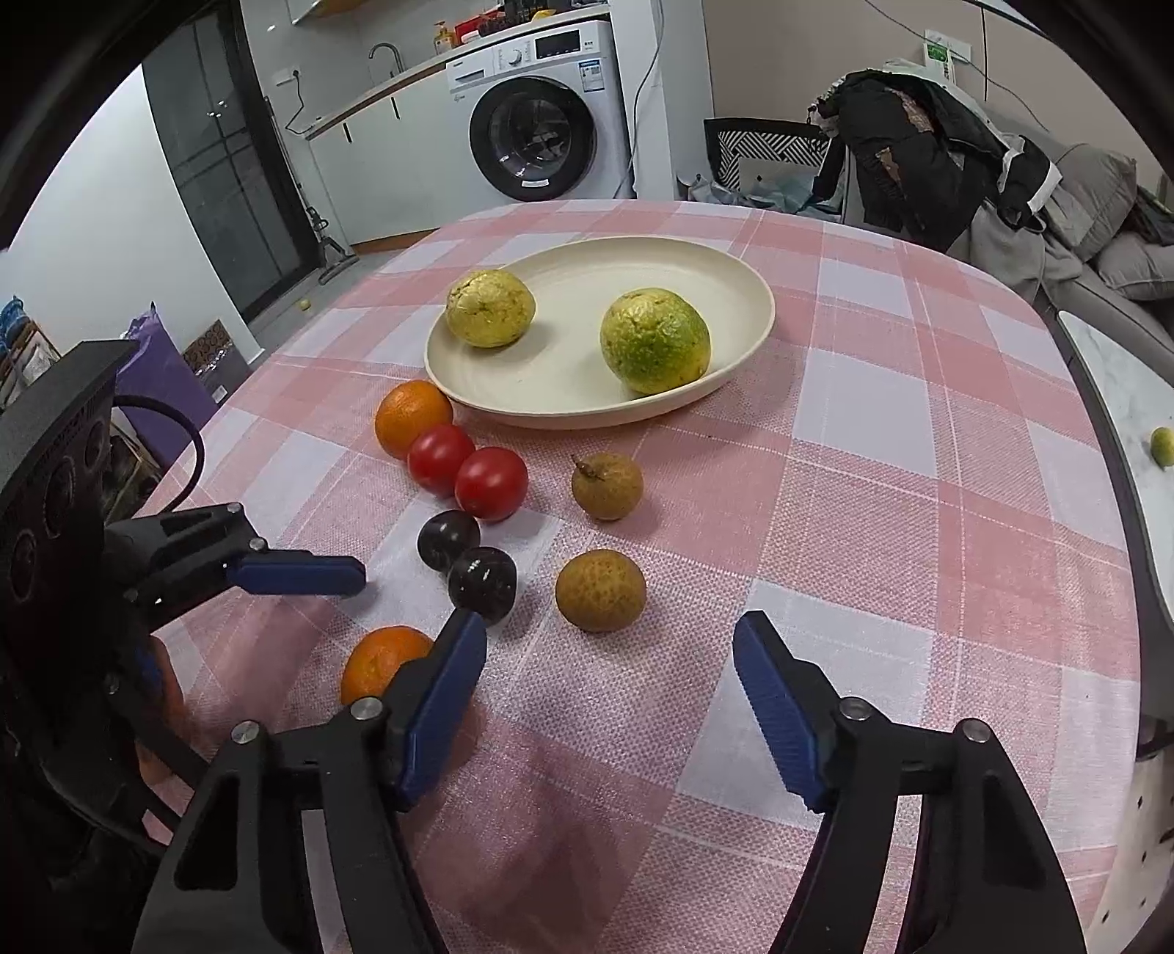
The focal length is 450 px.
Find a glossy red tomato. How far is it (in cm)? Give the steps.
Position in the image: (491, 478)
Edge pixels: (475, 516), (508, 450)
Apparent size = sqrt((508 - 475)**2 + (516 - 450)**2) = 74 px
Physical size ~ 2.8 cm
Depth = focal length * physical size / apparent size = 450 * 2.8 / 74 = 17.0 cm
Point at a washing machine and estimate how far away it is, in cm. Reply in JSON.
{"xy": [548, 157], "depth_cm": 123.0}
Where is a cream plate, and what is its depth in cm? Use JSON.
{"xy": [552, 379], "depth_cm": 22.6}
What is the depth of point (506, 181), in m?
1.243
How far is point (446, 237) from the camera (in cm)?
44.2
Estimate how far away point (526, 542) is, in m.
0.174
